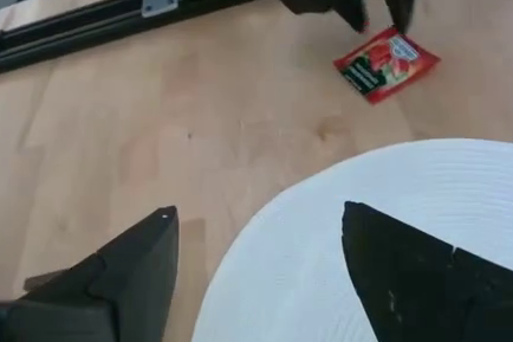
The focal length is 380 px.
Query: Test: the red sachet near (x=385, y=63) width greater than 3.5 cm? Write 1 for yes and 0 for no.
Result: 1
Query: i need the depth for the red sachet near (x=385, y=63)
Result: 360 mm
